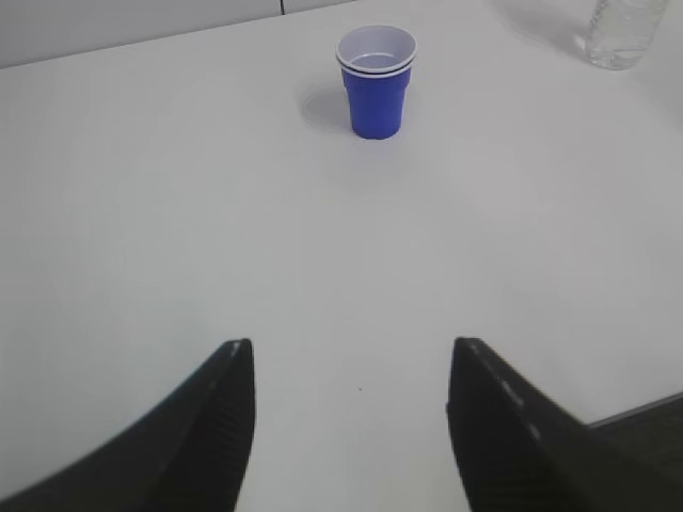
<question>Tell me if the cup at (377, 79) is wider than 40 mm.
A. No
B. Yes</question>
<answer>B</answer>
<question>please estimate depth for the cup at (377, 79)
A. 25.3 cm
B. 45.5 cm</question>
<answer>B</answer>
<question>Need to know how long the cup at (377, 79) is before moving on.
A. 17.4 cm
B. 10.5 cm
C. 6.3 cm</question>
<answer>B</answer>
